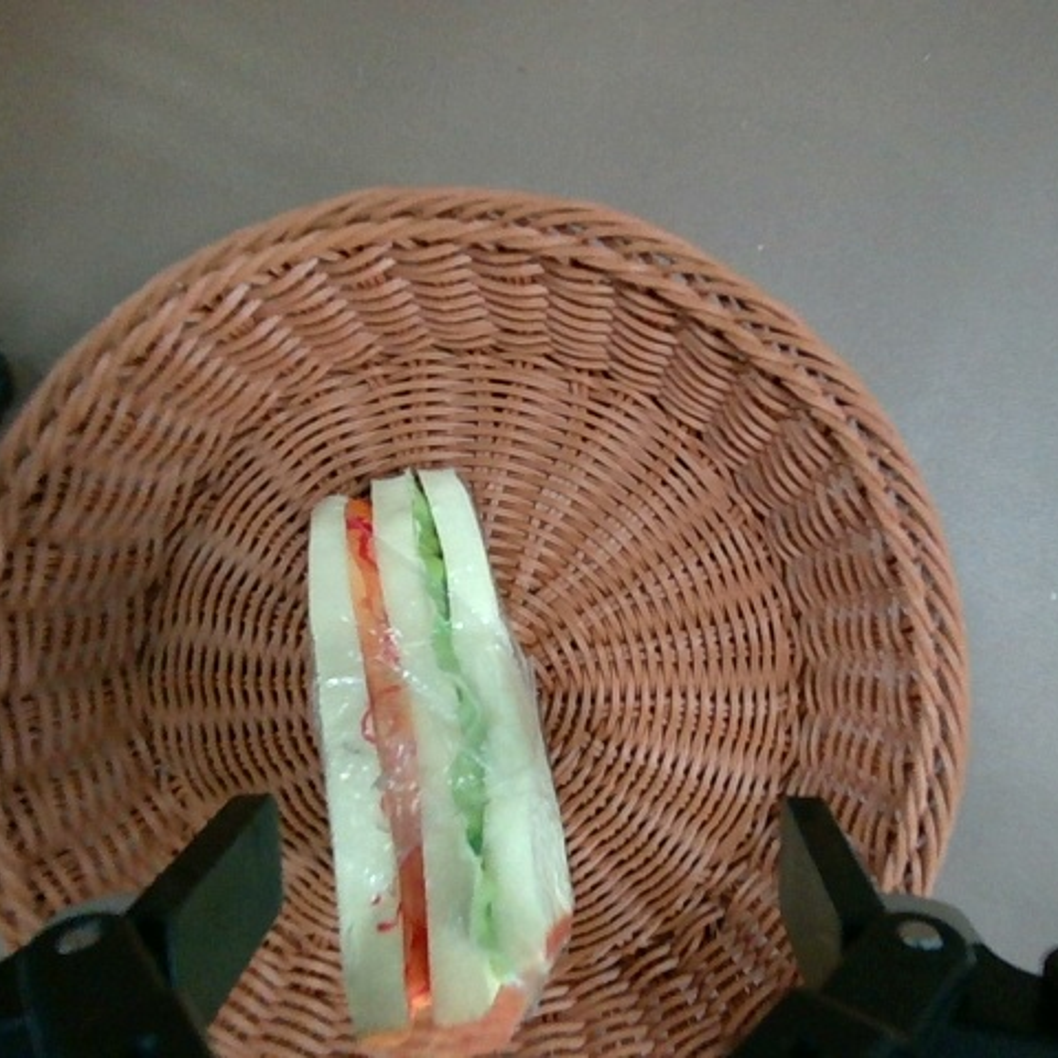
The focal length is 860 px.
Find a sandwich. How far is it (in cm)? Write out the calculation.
Location: (428, 761)
Opposite edges: (324, 776), (545, 752)
Span in the image = √((545 − 324)² + (776 − 752)²) = 222 px
Physical span ≈ 5.2 cm
Depth = focal length × physical span / span in the image = 860 × 5.2 / 222 = 20.1 cm
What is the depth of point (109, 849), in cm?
26.6
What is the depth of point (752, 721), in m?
0.28
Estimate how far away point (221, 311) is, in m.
0.23
